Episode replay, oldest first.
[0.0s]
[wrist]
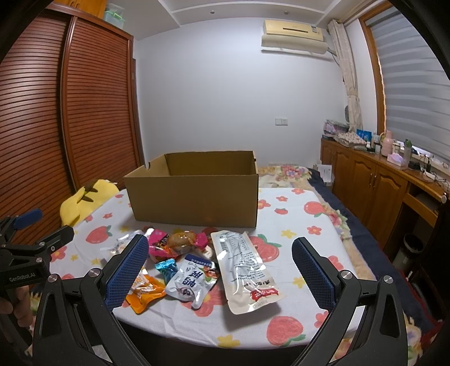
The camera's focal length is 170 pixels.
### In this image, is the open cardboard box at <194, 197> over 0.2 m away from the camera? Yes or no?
Yes

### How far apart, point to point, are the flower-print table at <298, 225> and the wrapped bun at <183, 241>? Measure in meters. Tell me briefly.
Straight line: 0.251 m.

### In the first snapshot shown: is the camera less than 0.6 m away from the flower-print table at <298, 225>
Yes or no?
Yes

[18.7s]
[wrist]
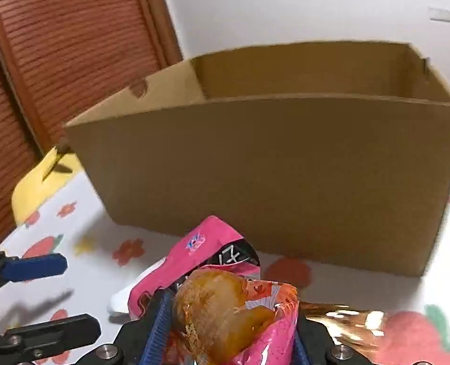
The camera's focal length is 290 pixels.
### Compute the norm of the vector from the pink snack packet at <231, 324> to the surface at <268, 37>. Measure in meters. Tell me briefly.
Roughly 2.166 m.

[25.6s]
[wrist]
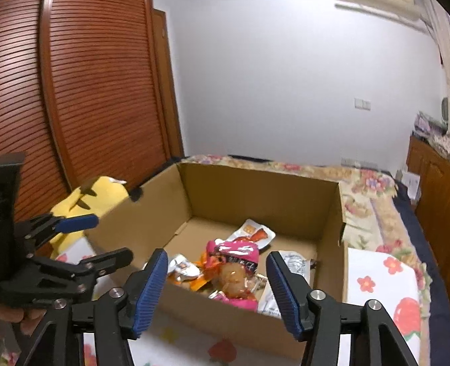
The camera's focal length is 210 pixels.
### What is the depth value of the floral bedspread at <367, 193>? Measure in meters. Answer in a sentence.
It's about 0.947 m away.

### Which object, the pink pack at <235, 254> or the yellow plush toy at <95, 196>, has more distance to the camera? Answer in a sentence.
I think the yellow plush toy.

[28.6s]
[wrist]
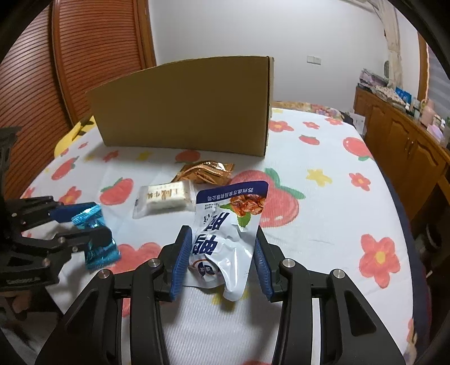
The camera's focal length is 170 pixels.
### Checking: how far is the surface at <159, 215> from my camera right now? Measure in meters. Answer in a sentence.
It's 0.154 m away.

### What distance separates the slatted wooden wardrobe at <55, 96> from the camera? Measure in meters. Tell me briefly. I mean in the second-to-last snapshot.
Estimated at 0.551 m.

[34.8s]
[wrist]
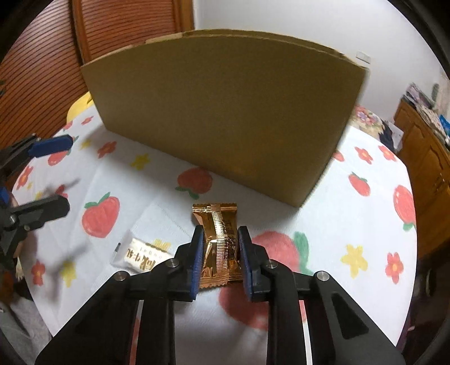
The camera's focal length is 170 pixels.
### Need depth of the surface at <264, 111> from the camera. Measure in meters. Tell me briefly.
0.089 m, roughly.

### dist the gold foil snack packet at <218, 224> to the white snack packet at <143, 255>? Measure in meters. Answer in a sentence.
The distance is about 0.057 m.

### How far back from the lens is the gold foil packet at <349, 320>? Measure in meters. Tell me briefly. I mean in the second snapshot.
Looks like 0.136 m.

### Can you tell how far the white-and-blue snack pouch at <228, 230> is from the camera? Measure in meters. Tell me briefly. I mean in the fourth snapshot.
About 0.109 m.

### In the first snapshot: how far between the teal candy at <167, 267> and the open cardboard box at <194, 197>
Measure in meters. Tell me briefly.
approx 0.153 m

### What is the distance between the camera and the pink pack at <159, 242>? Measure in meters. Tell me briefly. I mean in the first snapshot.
0.281 m from the camera.

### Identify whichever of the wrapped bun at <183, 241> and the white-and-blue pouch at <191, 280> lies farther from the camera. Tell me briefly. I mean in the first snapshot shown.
the wrapped bun

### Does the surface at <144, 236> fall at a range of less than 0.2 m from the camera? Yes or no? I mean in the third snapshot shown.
No

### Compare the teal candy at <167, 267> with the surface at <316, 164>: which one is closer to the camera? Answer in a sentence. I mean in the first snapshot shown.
That would be the teal candy at <167, 267>.

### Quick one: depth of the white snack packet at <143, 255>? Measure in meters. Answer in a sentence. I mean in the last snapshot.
It's roughly 0.105 m from the lens.

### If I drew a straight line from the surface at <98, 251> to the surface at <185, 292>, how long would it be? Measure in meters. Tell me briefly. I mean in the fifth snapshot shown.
Estimated: 0.109 m.

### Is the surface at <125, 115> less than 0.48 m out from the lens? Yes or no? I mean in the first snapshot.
No

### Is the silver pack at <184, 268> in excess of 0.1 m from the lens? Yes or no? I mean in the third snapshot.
Yes

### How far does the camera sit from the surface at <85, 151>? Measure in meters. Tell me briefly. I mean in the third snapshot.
0.749 m from the camera.

